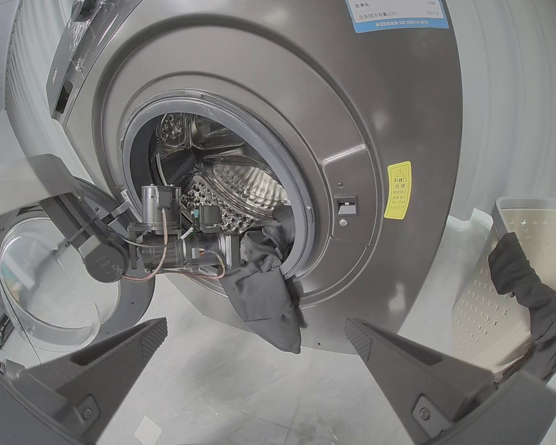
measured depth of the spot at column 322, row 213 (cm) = 19.9
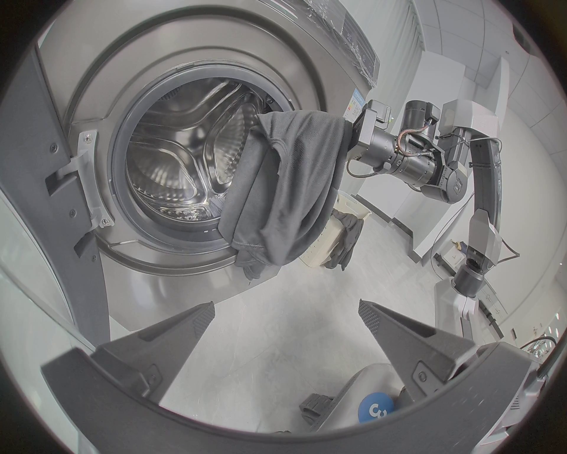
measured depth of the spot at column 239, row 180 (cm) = 23.8
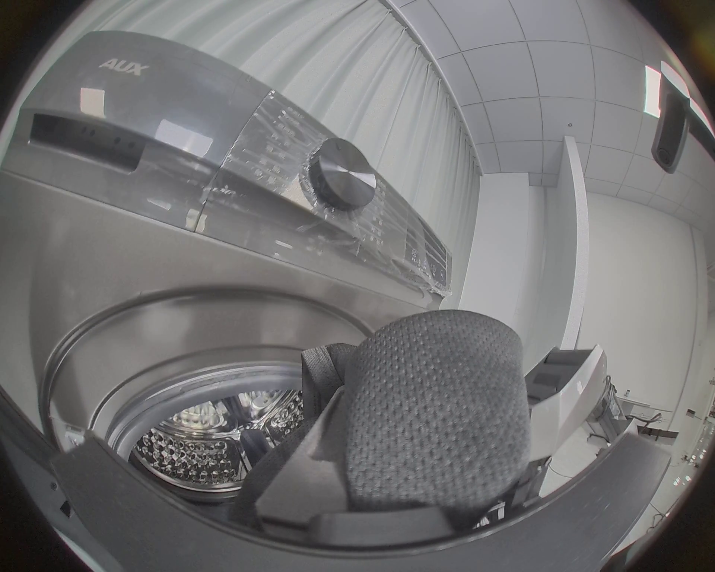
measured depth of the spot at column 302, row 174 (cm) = 12.3
